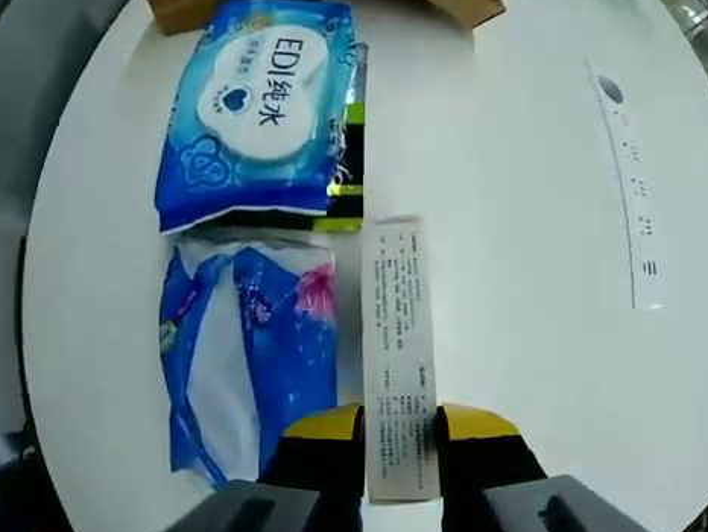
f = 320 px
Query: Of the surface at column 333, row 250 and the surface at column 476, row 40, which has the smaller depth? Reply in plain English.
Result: The surface at column 333, row 250 sits closer.
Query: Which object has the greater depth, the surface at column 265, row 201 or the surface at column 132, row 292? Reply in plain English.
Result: The surface at column 132, row 292 is more distant.
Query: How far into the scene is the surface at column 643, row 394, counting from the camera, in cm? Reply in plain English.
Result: About 19.3 cm.
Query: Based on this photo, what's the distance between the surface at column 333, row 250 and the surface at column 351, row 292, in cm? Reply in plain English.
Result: 2.8 cm
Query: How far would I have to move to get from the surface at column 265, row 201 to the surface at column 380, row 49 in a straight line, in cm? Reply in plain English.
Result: That's roughly 17.1 cm.
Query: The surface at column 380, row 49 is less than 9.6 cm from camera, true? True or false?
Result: False
